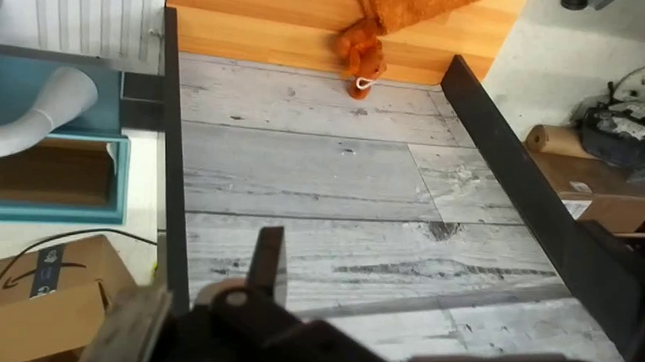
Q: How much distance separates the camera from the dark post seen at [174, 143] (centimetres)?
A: ~41.9 cm
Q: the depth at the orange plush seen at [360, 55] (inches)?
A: ~22.2 in
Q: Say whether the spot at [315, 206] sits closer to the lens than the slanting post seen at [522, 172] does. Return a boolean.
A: true
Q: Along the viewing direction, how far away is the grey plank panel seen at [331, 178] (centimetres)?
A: ~47.7 cm
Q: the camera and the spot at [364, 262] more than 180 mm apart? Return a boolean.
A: true
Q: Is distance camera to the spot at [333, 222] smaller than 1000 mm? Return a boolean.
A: true
